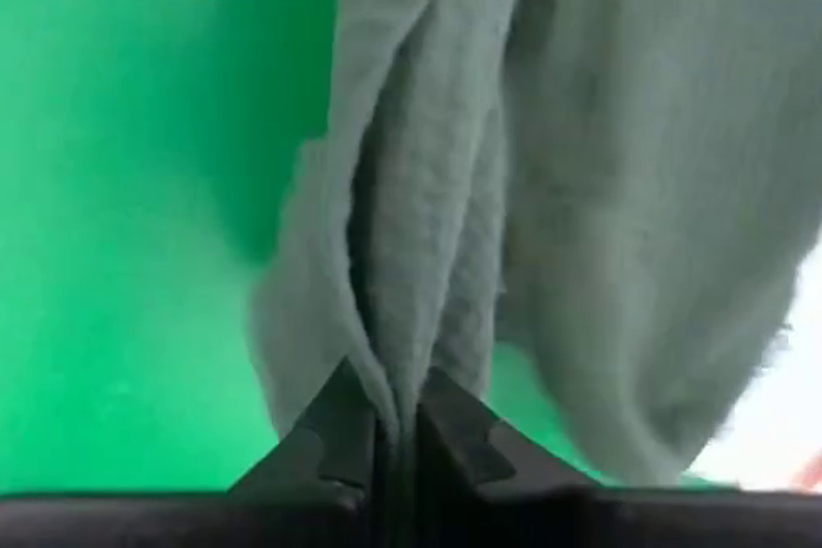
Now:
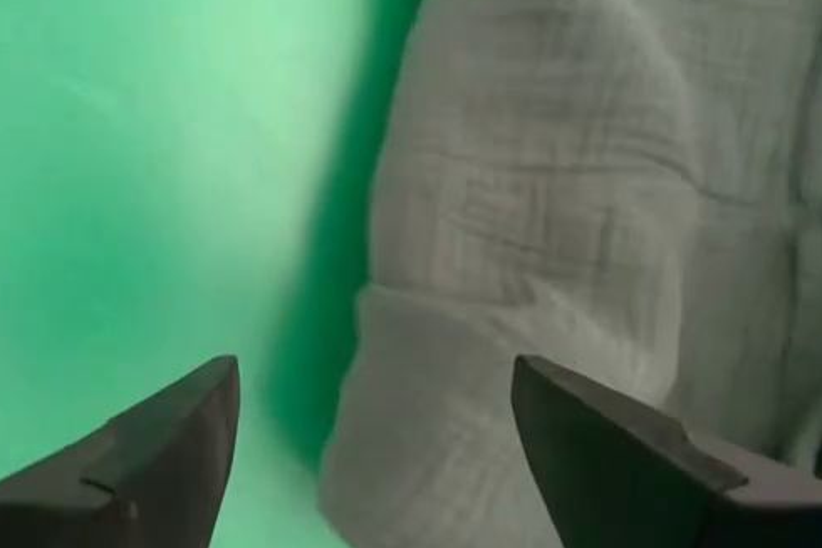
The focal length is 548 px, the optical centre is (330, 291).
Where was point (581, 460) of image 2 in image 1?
on the gripper
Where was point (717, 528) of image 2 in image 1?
on the gripper
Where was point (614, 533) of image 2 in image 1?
on the gripper
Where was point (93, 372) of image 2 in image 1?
[179, 195]
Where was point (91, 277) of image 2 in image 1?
[187, 116]
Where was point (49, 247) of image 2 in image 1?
[158, 85]
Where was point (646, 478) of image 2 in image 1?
on the gripper
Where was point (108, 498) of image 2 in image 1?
on the gripper
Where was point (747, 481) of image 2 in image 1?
on the gripper
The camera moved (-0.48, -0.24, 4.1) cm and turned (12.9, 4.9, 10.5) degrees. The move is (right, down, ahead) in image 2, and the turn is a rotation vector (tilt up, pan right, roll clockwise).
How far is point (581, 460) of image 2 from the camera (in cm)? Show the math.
Match in image 1: it moves with the camera, so can't triangulate
Depth by eye ≈ 8.6 cm
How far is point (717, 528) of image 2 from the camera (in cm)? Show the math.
Match in image 1: it moves with the camera, so can't triangulate
Depth by eye ≈ 6.0 cm
